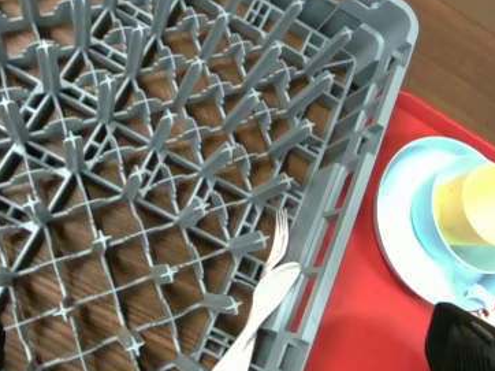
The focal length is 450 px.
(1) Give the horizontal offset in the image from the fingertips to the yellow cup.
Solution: My estimate is 23.8 centimeters to the right.
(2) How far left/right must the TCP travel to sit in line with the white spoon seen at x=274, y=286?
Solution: Probably 4.7 centimeters to the right.
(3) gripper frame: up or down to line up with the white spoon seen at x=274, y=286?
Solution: You'd move down.
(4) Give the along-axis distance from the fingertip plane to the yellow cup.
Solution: 26.8 centimeters.
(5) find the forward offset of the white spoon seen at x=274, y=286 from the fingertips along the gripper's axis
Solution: About 20.6 centimeters along the axis.
